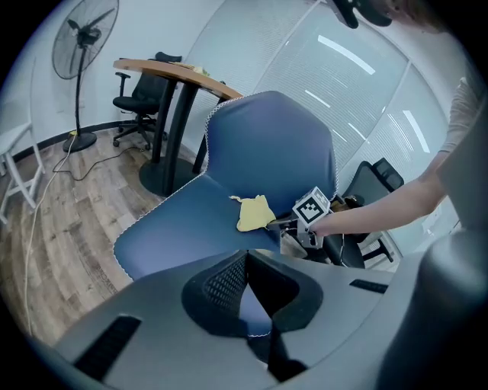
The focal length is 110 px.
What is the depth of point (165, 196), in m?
0.727
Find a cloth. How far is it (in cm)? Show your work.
Location: (256, 214)
Endpoints: (250, 198), (257, 228)
Size in pixels = √((257 − 250)² + (228 − 198)²) = 31 px
Physical size ≈ 10.8 cm
Distance = focal length × physical size / size in pixels = 110 × 10.8 / 31 = 38.3 cm
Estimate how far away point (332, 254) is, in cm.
52.4
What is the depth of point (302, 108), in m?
0.307
